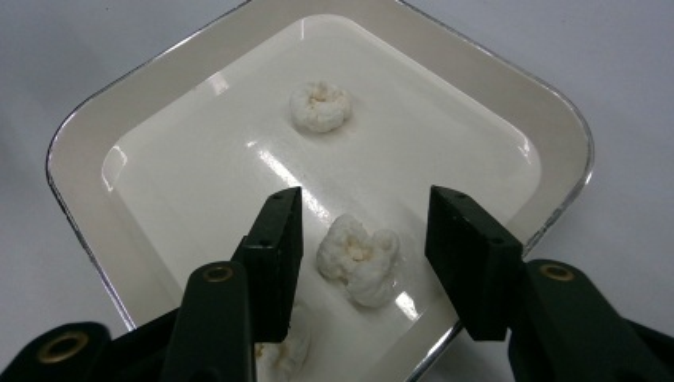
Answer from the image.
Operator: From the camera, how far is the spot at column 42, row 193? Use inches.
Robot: 5.5 inches
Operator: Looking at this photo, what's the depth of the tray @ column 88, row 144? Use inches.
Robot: 5.3 inches
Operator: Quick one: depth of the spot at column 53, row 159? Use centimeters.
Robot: 12.3 centimeters
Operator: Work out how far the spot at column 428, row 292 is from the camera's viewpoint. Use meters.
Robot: 0.107 meters
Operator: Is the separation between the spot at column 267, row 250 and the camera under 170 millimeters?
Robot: yes
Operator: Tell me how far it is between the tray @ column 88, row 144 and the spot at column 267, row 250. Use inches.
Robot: 4.4 inches
